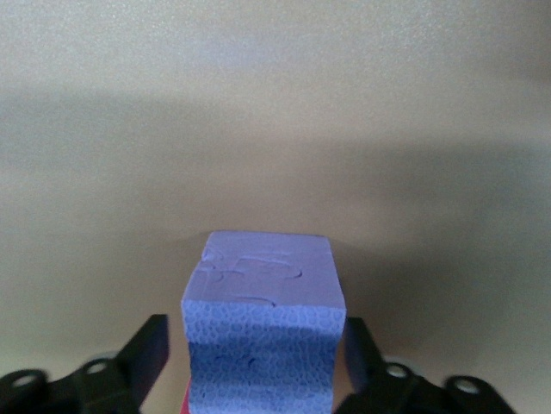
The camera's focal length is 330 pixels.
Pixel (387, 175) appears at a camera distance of 15.8 cm.
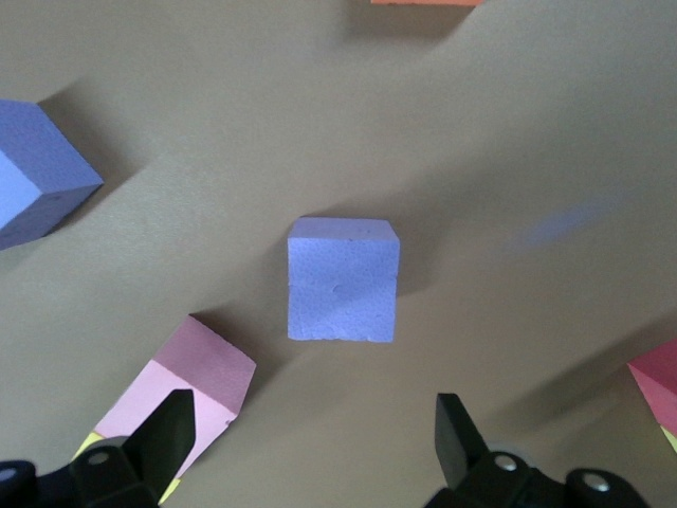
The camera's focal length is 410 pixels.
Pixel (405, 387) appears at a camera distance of 30.4 cm.
